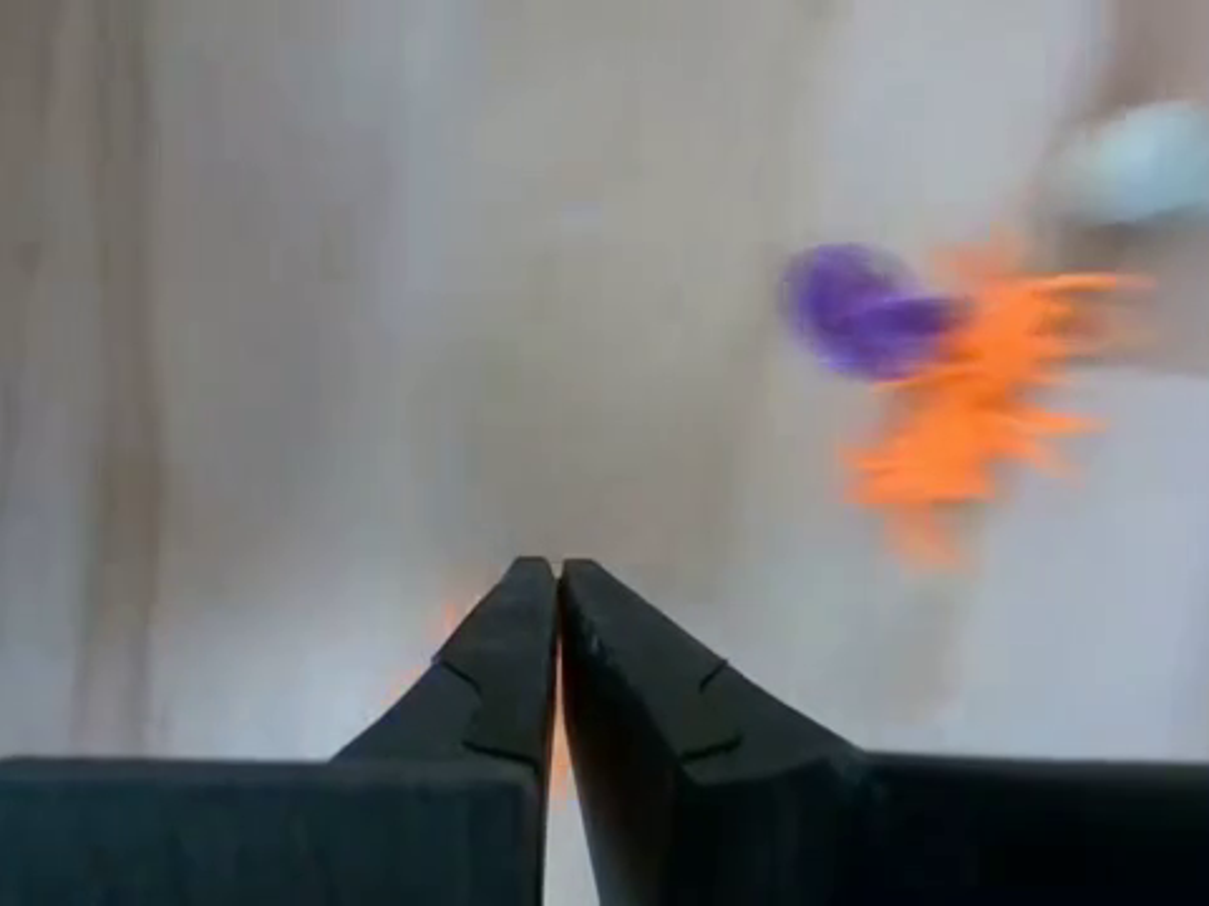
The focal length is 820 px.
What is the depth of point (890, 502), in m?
0.12
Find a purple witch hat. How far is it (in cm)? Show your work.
Position in the image: (870, 323)
Edges: (826, 359), (893, 265)
Size in pixels = √((893 − 826)² + (359 − 265)²) = 115 px
Physical size ≈ 1.6 cm
Depth = focal length × physical size / size in pixels = 820 × 1.6 / 115 = 11.4 cm
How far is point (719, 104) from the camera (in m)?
0.11
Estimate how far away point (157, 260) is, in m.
0.10
